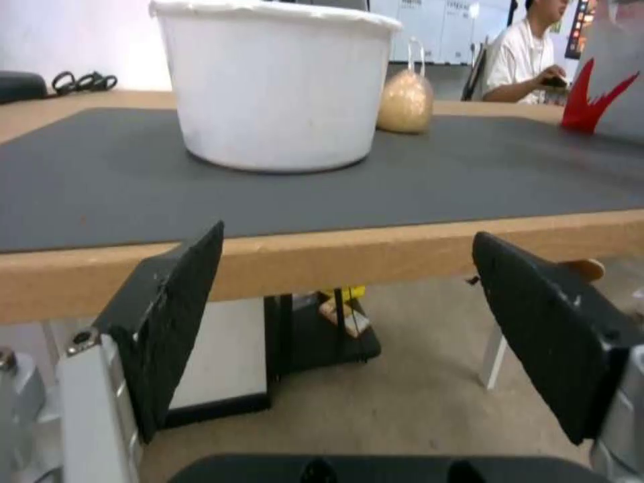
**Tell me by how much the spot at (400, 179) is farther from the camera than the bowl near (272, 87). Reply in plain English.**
The depth of the spot at (400, 179) exceeds that of the bowl near (272, 87) by 53 millimetres.

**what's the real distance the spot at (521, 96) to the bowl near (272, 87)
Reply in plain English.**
Going straight from the spot at (521, 96) to the bowl near (272, 87) covers 2051 millimetres.

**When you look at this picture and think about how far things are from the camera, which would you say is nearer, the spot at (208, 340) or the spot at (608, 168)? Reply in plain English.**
The spot at (208, 340) and the spot at (608, 168) differ in depth, and the closer of them is the spot at (608, 168).

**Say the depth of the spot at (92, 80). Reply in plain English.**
From where the picture was taken, the spot at (92, 80) is about 661 millimetres away.

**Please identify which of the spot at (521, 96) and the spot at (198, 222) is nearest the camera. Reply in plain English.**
Between the spot at (198, 222) and the spot at (521, 96), the nearer to the camera turns out to be the spot at (198, 222).

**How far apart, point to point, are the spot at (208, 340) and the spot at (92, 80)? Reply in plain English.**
The 3D distance between the spot at (208, 340) and the spot at (92, 80) comes to 594 millimetres.

